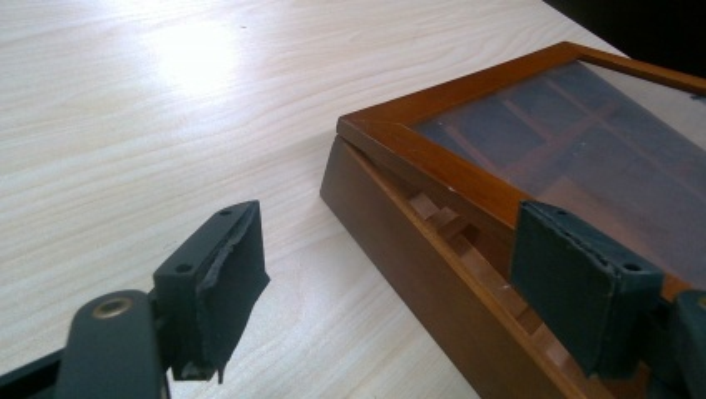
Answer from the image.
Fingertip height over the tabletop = 3.6 inches
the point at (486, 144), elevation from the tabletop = 2.4 inches
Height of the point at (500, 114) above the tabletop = 2.3 inches
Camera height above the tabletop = 7.1 inches
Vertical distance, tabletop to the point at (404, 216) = 1.7 inches
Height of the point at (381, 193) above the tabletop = 1.7 inches
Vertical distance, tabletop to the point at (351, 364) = 0.0 inches
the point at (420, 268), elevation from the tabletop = 1.1 inches
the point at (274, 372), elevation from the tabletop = 0.0 inches
